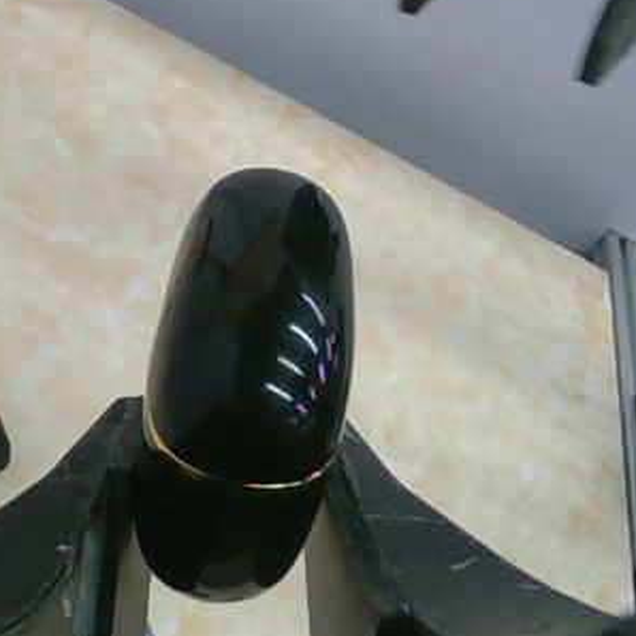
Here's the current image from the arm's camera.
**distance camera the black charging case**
10.3 centimeters

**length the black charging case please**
5.4 centimeters

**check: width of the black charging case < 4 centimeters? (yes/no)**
Yes

